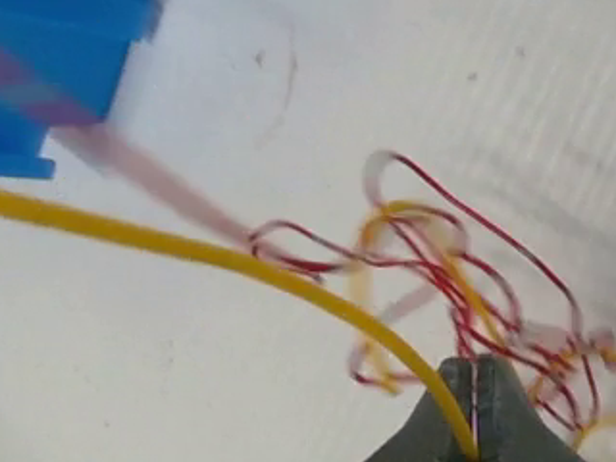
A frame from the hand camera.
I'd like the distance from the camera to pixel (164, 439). 333 millimetres
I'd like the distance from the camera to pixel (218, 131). 313 millimetres
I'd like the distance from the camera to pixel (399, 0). 261 millimetres
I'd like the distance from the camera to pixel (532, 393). 229 millimetres
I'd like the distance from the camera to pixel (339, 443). 275 millimetres
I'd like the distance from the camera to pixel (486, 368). 131 millimetres
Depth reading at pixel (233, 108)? 308 millimetres
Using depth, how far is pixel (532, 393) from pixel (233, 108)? 148 millimetres
